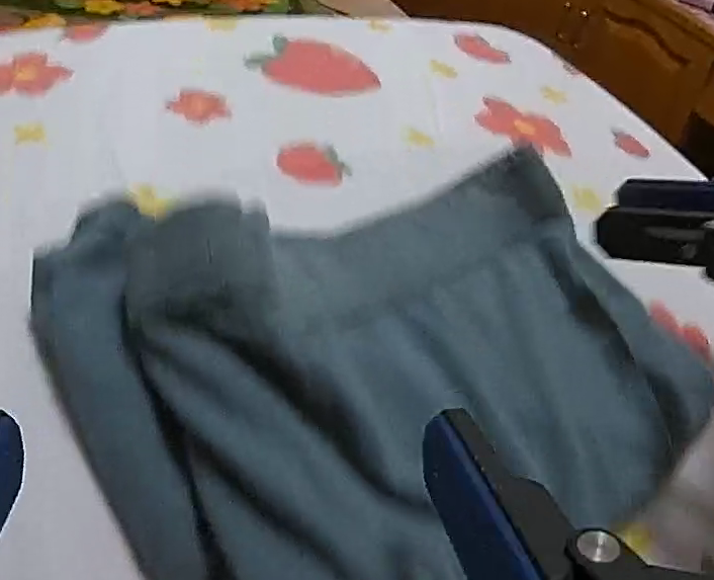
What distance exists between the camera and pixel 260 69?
1.159 feet

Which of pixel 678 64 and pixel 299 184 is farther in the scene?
pixel 678 64

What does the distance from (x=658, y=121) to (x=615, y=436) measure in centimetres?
138.2

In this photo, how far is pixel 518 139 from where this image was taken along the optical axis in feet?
1.213

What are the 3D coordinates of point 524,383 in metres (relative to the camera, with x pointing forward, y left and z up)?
(0.193, -0.054, -0.029)

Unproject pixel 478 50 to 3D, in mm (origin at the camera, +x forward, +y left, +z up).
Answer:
(463, -102, 185)

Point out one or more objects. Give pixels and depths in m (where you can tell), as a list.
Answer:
- teal pants (369, 394)
- bed (137, 110): 0.293 m

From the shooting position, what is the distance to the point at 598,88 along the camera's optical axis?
1.593 ft

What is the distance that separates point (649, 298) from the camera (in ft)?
0.938

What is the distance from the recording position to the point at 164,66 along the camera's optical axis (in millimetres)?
332

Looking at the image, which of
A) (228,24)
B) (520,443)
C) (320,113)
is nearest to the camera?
(520,443)

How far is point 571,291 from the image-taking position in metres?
0.222

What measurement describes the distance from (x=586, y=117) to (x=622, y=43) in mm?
1143

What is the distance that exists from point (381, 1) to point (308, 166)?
1.283m

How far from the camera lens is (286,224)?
25.8 cm

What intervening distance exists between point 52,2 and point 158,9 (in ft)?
0.686

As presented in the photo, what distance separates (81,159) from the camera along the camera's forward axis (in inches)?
10.06

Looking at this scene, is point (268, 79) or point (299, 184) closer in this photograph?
point (299, 184)
